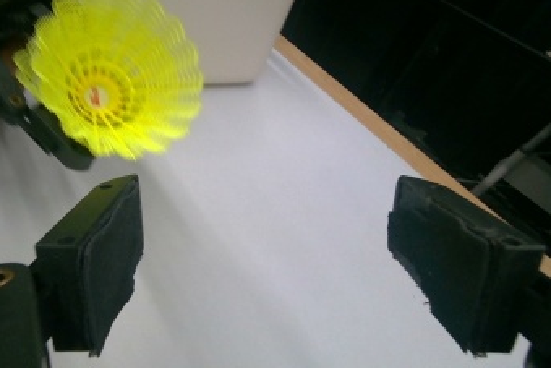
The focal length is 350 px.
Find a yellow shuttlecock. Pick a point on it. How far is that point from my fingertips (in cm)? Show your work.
Where the fingertips would meet: pixel (263, 193), depth ≈ 11.2 cm
Yellow shuttlecock: pixel (109, 70), depth ≈ 15.6 cm
Forward = object depth − fingertip depth = 15.6 − 11.2 = 4.4 cm
Right of the fingertips ≈ -6.5 cm
Down from the fingertips ≈ -5.2 cm
Total distance = √(forward² + right² + down²) = √(4.4² + (-6.5)² + (-5.2)²) = 9.4 cm
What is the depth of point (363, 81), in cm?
152.7
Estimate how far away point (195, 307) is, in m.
0.22
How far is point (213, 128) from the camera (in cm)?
36.2
